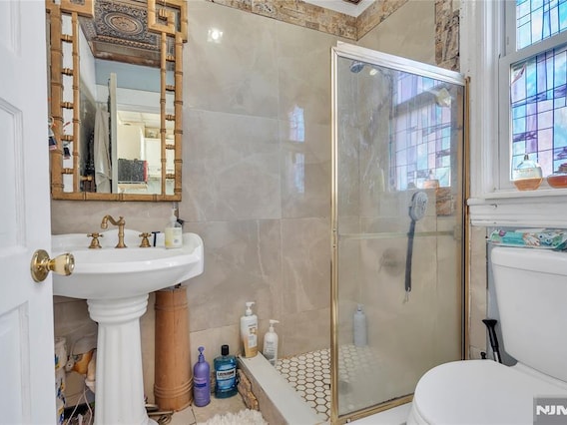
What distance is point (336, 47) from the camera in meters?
1.16

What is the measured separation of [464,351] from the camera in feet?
4.88

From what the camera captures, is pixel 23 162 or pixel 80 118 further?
pixel 80 118

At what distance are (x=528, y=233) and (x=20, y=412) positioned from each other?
1562mm

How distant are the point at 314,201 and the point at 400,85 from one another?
32.7 inches

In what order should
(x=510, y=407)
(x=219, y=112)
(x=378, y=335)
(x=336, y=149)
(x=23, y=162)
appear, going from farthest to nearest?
1. (x=219, y=112)
2. (x=378, y=335)
3. (x=336, y=149)
4. (x=510, y=407)
5. (x=23, y=162)

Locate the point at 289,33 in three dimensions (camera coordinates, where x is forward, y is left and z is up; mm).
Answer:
(1864, -39, 1109)

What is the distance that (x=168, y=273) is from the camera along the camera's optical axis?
3.73 ft

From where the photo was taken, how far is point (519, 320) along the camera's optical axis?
1.11m

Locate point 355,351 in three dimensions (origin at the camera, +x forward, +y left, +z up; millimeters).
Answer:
(1328, -317, -612)

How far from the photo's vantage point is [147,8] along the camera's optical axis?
1518 mm

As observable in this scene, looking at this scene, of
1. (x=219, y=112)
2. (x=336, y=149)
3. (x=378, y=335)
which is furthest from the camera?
(x=219, y=112)

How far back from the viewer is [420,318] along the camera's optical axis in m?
1.51

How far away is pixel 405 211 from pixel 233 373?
124cm

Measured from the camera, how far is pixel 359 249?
1337 millimetres

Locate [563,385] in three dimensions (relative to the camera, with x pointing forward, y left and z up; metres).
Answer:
(0.99, -0.91, -0.56)

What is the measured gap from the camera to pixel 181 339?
150 centimetres

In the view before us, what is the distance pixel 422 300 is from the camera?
1511 mm

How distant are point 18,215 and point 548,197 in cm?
160

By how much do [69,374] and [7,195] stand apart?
134 centimetres

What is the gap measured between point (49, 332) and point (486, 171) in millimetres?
1671

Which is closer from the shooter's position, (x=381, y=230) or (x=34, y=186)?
(x=34, y=186)

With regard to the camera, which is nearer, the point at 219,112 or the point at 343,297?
the point at 343,297
